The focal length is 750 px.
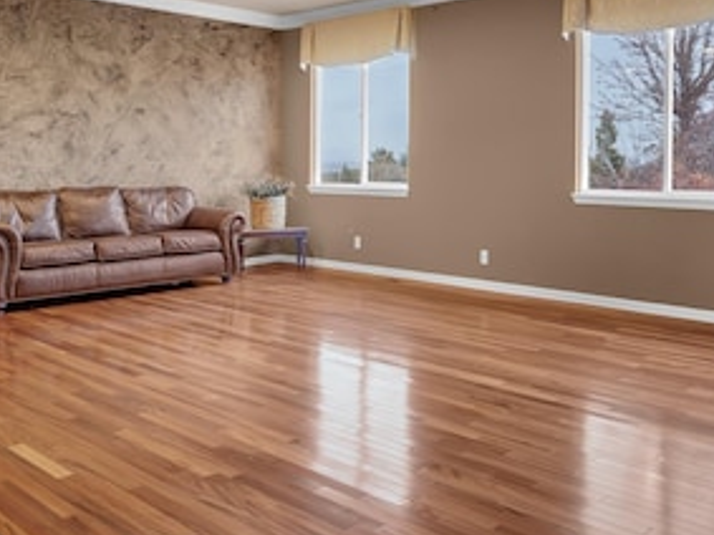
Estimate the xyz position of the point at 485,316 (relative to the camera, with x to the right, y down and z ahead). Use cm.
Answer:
(101, 36, 578)

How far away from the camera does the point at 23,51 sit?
22.7 ft

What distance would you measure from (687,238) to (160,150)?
17.3 feet

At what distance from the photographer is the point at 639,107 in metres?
5.75

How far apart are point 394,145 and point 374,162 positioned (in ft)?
1.19

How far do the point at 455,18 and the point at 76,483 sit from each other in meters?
5.38

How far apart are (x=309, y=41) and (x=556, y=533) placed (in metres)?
6.82

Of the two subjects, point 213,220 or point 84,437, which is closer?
point 84,437

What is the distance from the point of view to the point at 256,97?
8.69 m

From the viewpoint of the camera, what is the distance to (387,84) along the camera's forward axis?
779 cm

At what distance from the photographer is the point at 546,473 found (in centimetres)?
291

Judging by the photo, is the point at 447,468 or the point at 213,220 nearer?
the point at 447,468

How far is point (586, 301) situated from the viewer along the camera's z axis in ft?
20.1

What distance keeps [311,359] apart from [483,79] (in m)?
3.40

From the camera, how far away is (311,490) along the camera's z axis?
2.86 meters

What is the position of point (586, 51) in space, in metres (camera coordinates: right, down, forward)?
(1.93, -1.81, 5.97)

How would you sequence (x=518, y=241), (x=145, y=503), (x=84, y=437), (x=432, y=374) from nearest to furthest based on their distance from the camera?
(x=145, y=503)
(x=84, y=437)
(x=432, y=374)
(x=518, y=241)

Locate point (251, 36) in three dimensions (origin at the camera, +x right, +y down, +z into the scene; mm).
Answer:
(-1170, -2646, 8545)

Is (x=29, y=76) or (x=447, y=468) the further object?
(x=29, y=76)

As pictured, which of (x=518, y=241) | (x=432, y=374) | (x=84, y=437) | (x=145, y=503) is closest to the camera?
(x=145, y=503)

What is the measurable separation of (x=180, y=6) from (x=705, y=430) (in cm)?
661

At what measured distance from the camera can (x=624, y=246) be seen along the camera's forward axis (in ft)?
19.1

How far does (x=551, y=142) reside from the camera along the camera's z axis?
20.5 ft
